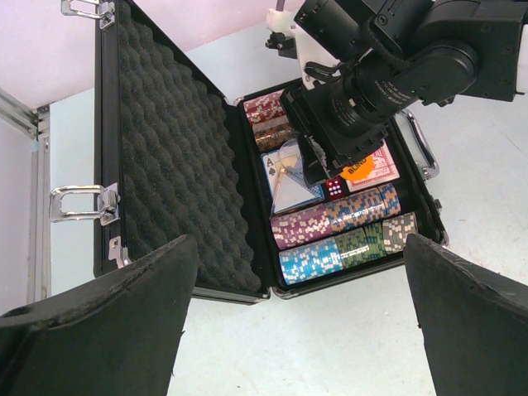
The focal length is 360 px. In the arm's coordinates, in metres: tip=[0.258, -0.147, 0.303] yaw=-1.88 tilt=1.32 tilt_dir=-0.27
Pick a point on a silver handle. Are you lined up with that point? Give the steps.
Silver handle: at (429, 170)
Going straight down, the gripper lands at: (342, 321)
Offset right in the picture ≈ 0.123 m
Offset up in the picture ≈ 0.181 m
Picture right, in the arm's axes = (cos(yaw), sin(yaw)) = (cos(-1.88), sin(-1.88)) = (-0.304, -0.953)
Picture up, in the arm's axes = (-sin(yaw), cos(yaw)) = (0.953, -0.304)
Move = offset right * picture right + offset up * picture up = 0.123 * (-0.304, -0.953) + 0.181 * (0.953, -0.304) = (0.135, -0.172) m
Target = tip + move = (0.258, -0.147) + (0.135, -0.172) = (0.393, -0.319) m
Length of the move = sqrt(0.135^2 + (-0.172)^2) = 0.219 m
Lined up (within 0.02 m)? 0.219 >= 0.02, so no
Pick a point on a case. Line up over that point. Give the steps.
Case: at (137, 97)
Going straight down, the gripper lands at: (342, 321)
Offset right in the picture ≈ -0.163 m
Offset up in the picture ≈ 0.174 m
Picture right, in the arm's axes = (cos(yaw), sin(yaw)) = (cos(-1.88), sin(-1.88)) = (-0.304, -0.953)
Picture up, in the arm's axes = (-sin(yaw), cos(yaw)) = (0.953, -0.304)
Move = offset right * picture right + offset up * picture up = -0.163 * (-0.304, -0.953) + 0.174 * (0.953, -0.304) = (0.215, 0.102) m
Target = tip + move = (0.258, -0.147) + (0.215, 0.102) = (0.473, -0.045) m
Length of the move = sqrt(0.215^2 + 0.102^2) = 0.238 m
Lined up to begin with (within 0.02 m)? 0.238 >= 0.02, so no
